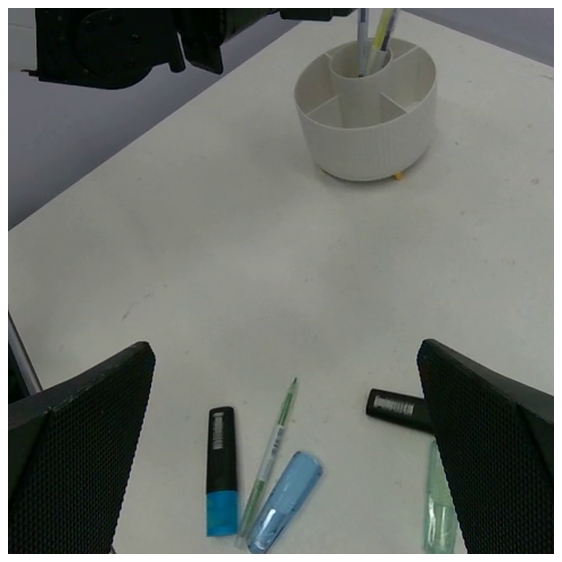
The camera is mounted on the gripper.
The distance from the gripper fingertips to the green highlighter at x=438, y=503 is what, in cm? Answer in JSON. {"estimate_cm": 26.0}
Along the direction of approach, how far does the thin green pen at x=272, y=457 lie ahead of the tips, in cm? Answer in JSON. {"estimate_cm": 5.2}
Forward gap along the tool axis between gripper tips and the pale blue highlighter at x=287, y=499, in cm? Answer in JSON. {"estimate_cm": 1.6}
